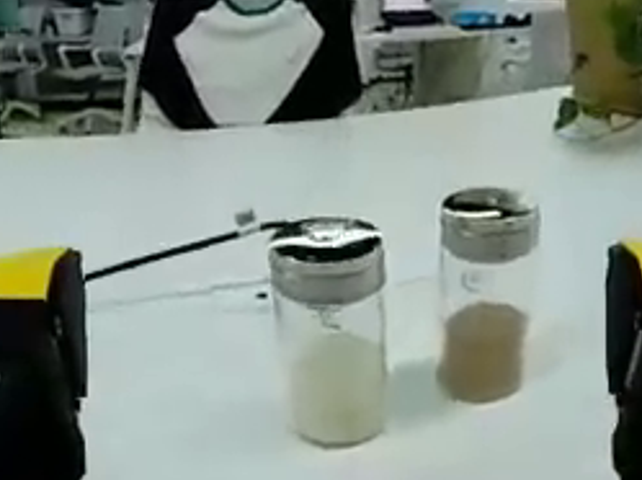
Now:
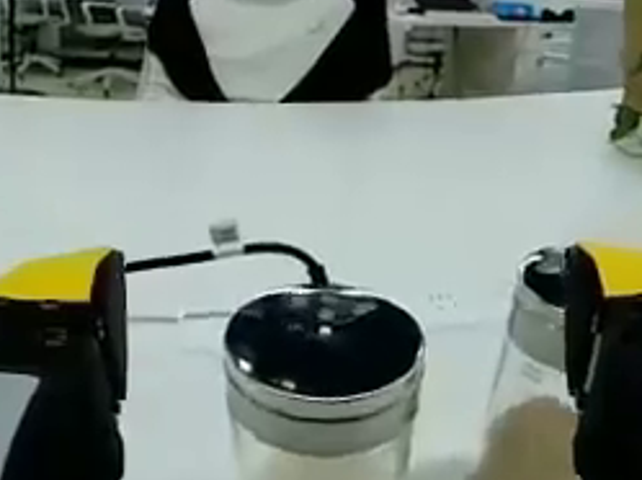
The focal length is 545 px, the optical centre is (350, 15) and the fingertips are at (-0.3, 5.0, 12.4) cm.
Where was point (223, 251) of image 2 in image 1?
[246, 230]
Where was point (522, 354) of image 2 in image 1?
[457, 261]
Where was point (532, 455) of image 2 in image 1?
[482, 347]
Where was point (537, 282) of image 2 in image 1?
[457, 206]
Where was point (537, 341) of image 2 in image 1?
[458, 243]
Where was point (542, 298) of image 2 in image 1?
[459, 211]
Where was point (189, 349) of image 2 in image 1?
[225, 309]
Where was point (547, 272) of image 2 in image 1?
[468, 200]
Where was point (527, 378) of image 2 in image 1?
[465, 288]
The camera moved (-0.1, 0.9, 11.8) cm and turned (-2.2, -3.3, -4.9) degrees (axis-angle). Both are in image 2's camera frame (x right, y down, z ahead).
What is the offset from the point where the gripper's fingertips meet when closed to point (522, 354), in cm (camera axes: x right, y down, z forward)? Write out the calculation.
Same point in image 1: (457, 261)
Lens distortion: too large to triangulate
Depth ≈ 14.3 cm
Right of the camera ≈ 5.5 cm
Down from the camera ≈ 10.8 cm
Offset = (right, down, depth) − fingertips = (5.5, 10.8, 14.3) − (-0.3, 5.0, 12.4) = (5.8, 5.8, 1.9) cm
If I closed now, would that point be between the fingertips? no
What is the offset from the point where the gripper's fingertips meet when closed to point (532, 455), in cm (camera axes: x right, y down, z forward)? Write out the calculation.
Same point in image 1: (482, 347)
Lens distortion: too large to triangulate
Depth ≈ 13.5 cm
Right of the camera ≈ 6.3 cm
Down from the camera ≈ 15.3 cm
Offset = (right, down, depth) − fingertips = (6.3, 15.3, 13.5) − (-0.3, 5.0, 12.4) = (6.6, 10.3, 1.1) cm
If I closed now, would that point be between the fingertips? no
